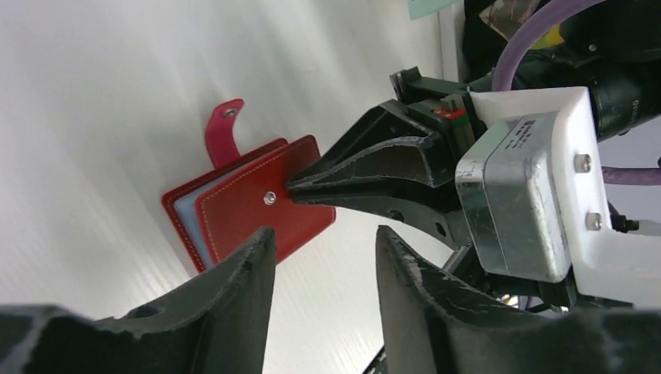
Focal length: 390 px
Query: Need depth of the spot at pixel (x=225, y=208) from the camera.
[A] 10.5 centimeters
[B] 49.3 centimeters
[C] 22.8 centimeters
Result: [C]
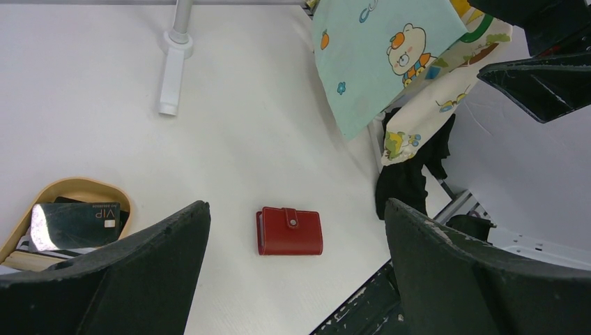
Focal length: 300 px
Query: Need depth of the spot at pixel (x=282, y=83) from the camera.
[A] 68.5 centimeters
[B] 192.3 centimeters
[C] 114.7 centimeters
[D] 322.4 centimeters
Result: [A]
